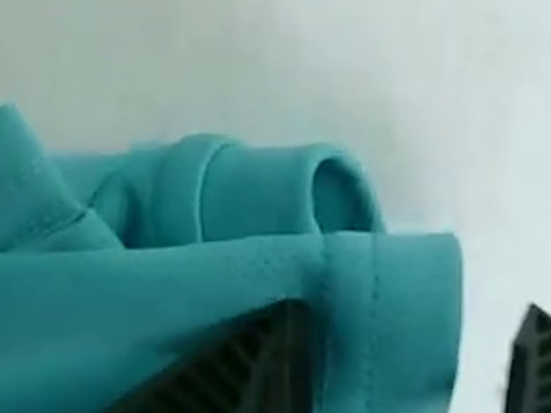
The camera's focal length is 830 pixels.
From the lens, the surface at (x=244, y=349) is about 12 cm away.
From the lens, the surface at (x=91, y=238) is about 13 cm away.
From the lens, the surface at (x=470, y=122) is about 14 cm away.
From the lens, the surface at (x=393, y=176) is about 15 cm away.
